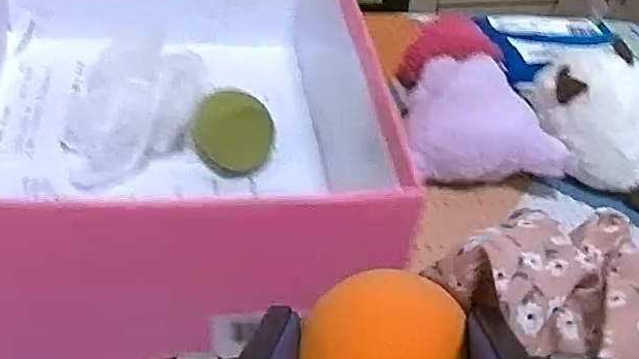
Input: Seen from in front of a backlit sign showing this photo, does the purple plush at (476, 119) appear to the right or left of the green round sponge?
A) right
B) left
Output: A
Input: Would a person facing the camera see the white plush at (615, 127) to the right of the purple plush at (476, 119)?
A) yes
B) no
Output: B
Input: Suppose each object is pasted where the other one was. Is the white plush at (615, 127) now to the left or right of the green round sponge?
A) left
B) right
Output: A
